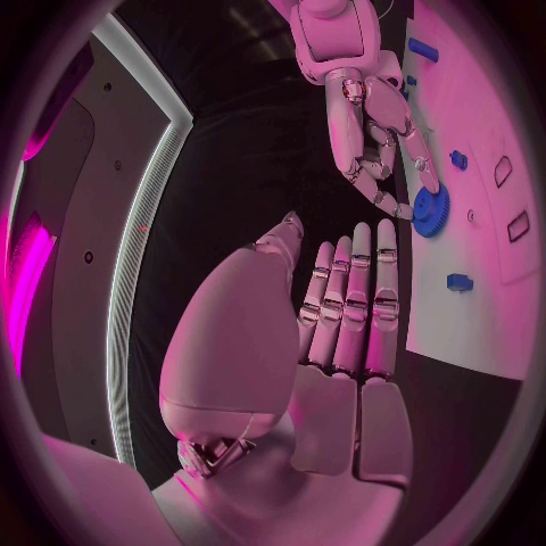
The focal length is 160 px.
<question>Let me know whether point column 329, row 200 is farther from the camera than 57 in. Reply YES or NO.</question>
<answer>NO.</answer>
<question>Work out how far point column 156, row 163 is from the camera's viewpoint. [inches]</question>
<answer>40.6 in.</answer>
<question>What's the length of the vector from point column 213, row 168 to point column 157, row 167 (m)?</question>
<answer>0.650 m.</answer>
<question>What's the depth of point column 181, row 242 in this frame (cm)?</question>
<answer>88.6 cm.</answer>
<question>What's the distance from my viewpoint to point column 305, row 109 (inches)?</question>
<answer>35.2 in.</answer>
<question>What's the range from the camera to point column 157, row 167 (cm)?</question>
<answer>104.2 cm.</answer>
